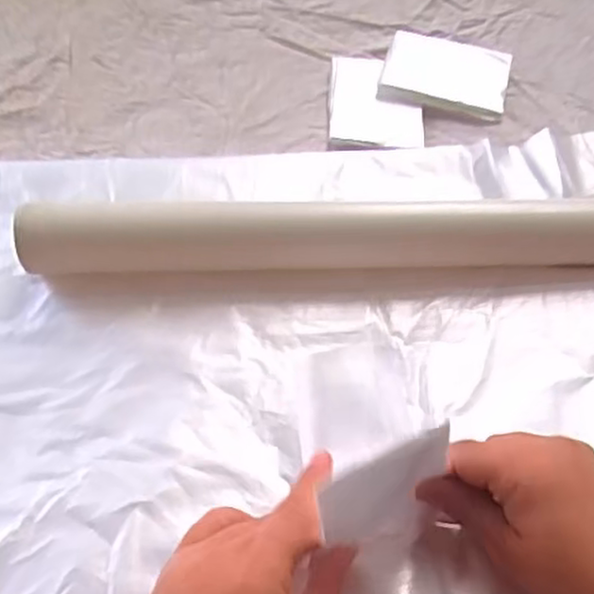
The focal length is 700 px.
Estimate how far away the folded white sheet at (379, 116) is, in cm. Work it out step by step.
Edges: (327, 110), (422, 110)
Actual size ≈ 6.7 cm
Size in the image = 422 − 327 = 95 px
Depth = focal length × actual size / size in the image = 700 × 6.7 / 95 = 49.4 cm
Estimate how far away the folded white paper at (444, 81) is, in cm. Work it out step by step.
Edges: (384, 61), (507, 88)
Actual size ≈ 9.1 cm
Size in the image = √((507 − 384)² + (88 − 61)²) = 126 px
Depth = focal length × actual size / size in the image = 700 × 9.1 / 126 = 50.6 cm
